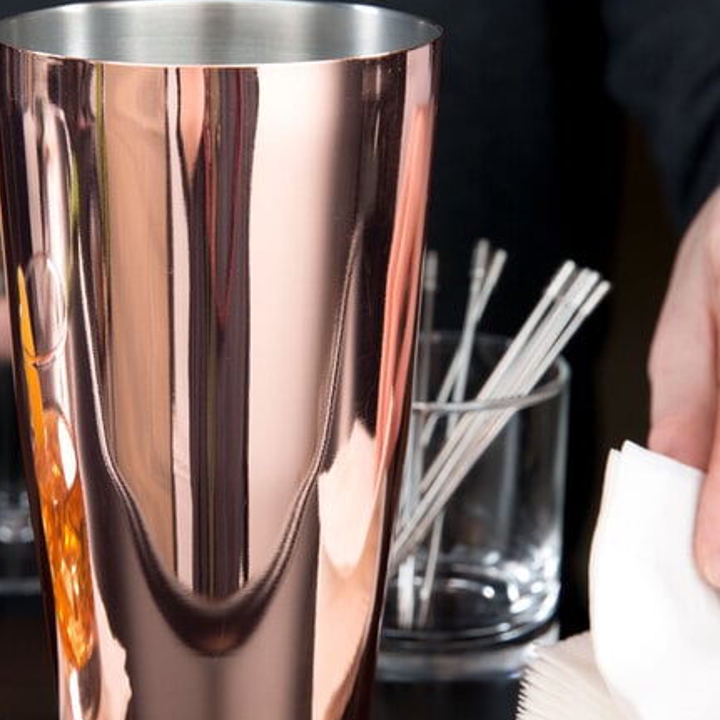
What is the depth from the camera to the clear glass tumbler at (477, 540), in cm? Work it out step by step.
Opposite edges: (505, 338), (460, 679)
Actual size parallel to the image plane ≈ 9.3 cm
Apparent size = √((505 − 460)² + (679 − 338)²) = 344 px
Focal length ≈ 2620 px
Distance = focal length × actual size ÷ apparent size = 2620 × 9.3 ÷ 344 = 70.8 cm
